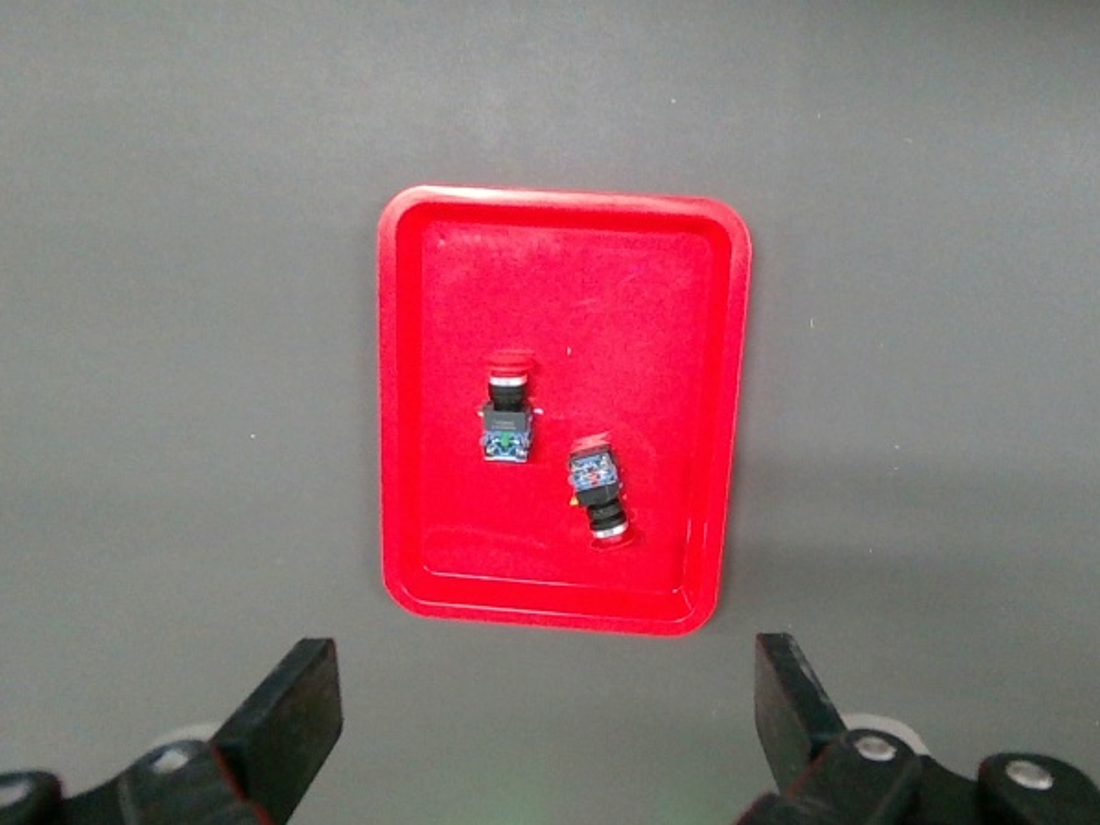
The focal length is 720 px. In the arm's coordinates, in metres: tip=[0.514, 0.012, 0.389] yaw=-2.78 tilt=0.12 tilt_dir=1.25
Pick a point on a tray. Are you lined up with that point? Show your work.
Tray: pixel (608, 293)
Going straight down, the gripper lands at: (621, 400)
Error right in the picture ≈ -0.007 m
Error up in the picture ≈ 0.082 m
Picture right, in the arm's axes = (cos(yaw), sin(yaw)) = (cos(-2.78), sin(-2.78)) = (-0.935, -0.354)
Picture up, in the arm's axes = (-sin(yaw), cos(yaw)) = (0.354, -0.935)
Move = error right · picture right + error up · picture up = -0.007 · (-0.935, -0.354) + 0.082 · (0.354, -0.935) = (0.036, -0.074) m
New position = tip + move = (0.514, 0.012) + (0.036, -0.074) = (0.550, -0.062) m
Distance to move = √(0.036² + (-0.074)²) = 0.082 m
Lined up (within 0.02 m)? 0.082 ≥ 0.02, so no
